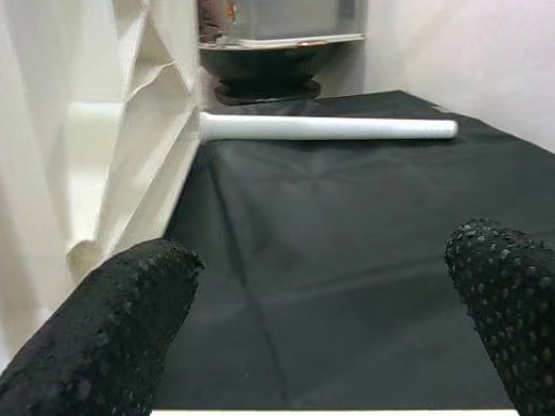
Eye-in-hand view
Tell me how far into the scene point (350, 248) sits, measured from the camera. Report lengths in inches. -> Around 15.3 in.
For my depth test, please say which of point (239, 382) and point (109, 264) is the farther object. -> Point (239, 382), I'd say.
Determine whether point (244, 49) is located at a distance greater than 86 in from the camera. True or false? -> false
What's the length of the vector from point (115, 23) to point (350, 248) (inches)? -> Close to 9.8 in.
